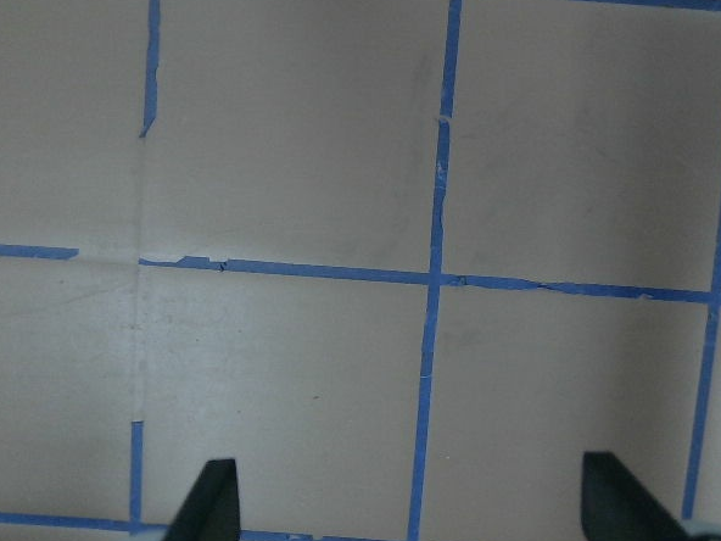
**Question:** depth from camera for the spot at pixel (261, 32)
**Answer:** roughly 18.1 in

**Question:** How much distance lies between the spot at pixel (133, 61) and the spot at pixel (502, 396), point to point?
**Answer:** roughly 16.4 in

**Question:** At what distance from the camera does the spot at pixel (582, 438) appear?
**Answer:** roughly 19.3 in

